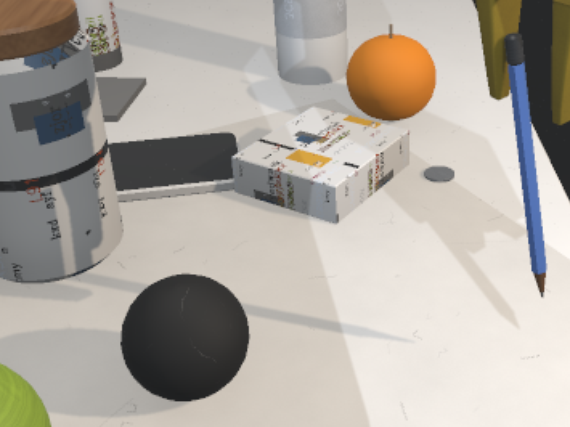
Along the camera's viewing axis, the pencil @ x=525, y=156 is 0.361 m out.
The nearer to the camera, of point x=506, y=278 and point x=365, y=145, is point x=506, y=278.
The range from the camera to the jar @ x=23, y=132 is 0.446 m.
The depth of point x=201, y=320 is 0.376 m.
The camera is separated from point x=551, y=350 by 0.417 m.
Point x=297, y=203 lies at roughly 0.542 m from the camera.
